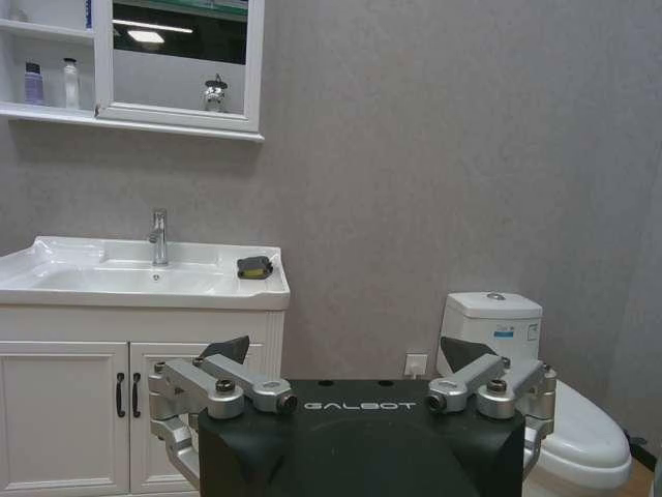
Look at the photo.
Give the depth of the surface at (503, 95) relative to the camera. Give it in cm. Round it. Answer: 135 centimetres
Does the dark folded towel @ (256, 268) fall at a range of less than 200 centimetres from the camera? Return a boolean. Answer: True
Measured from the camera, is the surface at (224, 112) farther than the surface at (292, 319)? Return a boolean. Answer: False
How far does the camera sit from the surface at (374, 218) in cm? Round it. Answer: 137 centimetres
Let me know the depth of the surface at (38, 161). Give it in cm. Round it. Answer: 119 centimetres
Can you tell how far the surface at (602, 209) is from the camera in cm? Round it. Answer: 149 centimetres
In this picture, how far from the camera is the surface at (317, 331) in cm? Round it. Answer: 143 centimetres
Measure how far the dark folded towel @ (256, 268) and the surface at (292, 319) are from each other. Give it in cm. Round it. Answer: 29 centimetres
